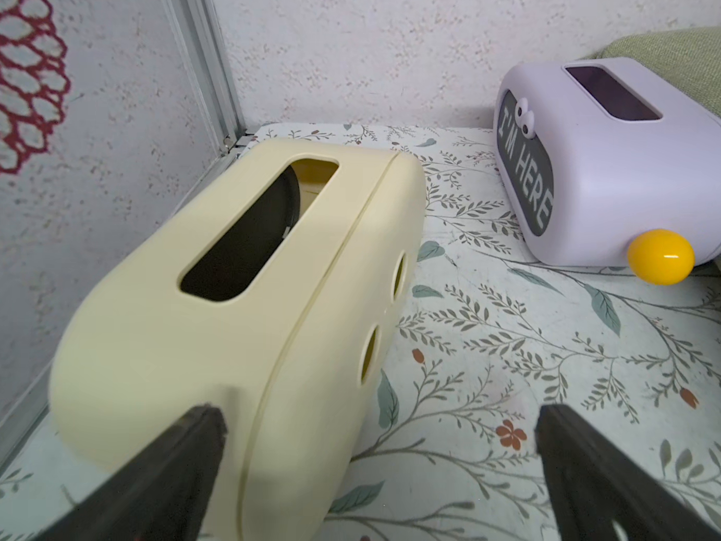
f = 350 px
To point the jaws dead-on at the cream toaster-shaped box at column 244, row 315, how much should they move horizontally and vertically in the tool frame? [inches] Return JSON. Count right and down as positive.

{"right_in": -1.9, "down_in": -0.4}

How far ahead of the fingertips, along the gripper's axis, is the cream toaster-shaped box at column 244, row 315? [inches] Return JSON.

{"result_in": 1.2}

